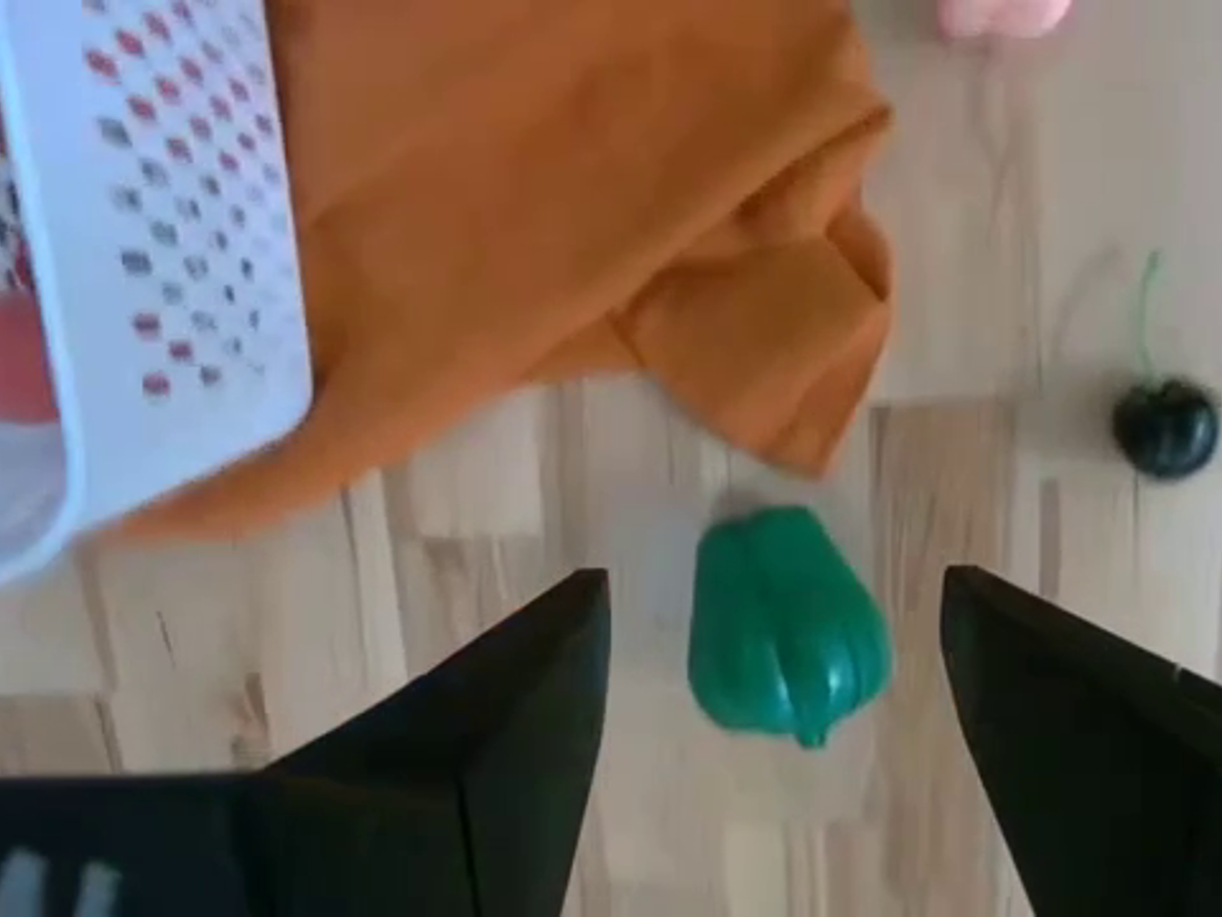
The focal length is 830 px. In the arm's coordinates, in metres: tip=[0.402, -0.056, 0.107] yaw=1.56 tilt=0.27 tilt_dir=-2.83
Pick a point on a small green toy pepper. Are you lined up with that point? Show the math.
Small green toy pepper: pixel (787, 625)
Going straight down, the gripper lands at: (785, 486)
Error right in the picture ≈ 0.001 m
Error up in the picture ≈ -0.026 m
Picture right, in the arm's axes = (cos(yaw), sin(yaw)) = (cos(1.56), sin(1.56)) = (0.011, 1.000)
Picture up, in the arm's axes = (-sin(yaw), cos(yaw)) = (-1.000, 0.011)
Move = error right * picture right + error up * picture up = 0.001 * (0.011, 1.000) + (-0.026) * (-1.000, 0.011) = (0.026, 0.001) m
Target = tip + move = (0.402, -0.056) + (0.026, 0.001) = (0.428, -0.055) m
Distance to move = sqrt(0.026^2 + 0.001^2) = 0.026 m
Lined up (within 0.02 m)? 0.026 >= 0.02, so no
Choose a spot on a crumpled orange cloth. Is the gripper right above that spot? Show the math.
Crumpled orange cloth: pixel (566, 177)
Going straight down, the gripper lands at: (785, 486)
Error right in the picture ≈ -0.053 m
Error up in the picture ≈ 0.076 m
Picture right, in the arm's axes = (cos(yaw), sin(yaw)) = (cos(1.56), sin(1.56)) = (0.011, 1.000)
Picture up, in the arm's axes = (-sin(yaw), cos(yaw)) = (-1.000, 0.011)
Move = error right * picture right + error up * picture up = -0.053 * (0.011, 1.000) + 0.076 * (-1.000, 0.011) = (-0.077, -0.052) m
Target = tip + move = (0.402, -0.056) + (-0.077, -0.052) = (0.325, -0.108) m
Distance to move = sqrt((-0.077)^2 + (-0.052)^2) = 0.093 m
Lined up (within 0.02 m)? 0.093 >= 0.02, so no
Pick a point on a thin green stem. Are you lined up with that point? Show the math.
Thin green stem: pixel (1144, 312)
Going straight down, the gripper lands at: (785, 486)
Error right in the picture ≈ 0.090 m
Error up in the picture ≈ 0.046 m
Picture right, in the arm's axes = (cos(yaw), sin(yaw)) = (cos(1.56), sin(1.56)) = (0.011, 1.000)
Picture up, in the arm's axes = (-sin(yaw), cos(yaw)) = (-1.000, 0.011)
Move = error right * picture right + error up * picture up = 0.090 * (0.011, 1.000) + 0.046 * (-1.000, 0.011) = (-0.045, 0.091) m
Target = tip + move = (0.402, -0.056) + (-0.045, 0.091) = (0.357, 0.035) m
Distance to move = sqrt((-0.045)^2 + 0.091^2) = 0.102 m
Lined up (within 0.02 m)? 0.102 >= 0.02, so no
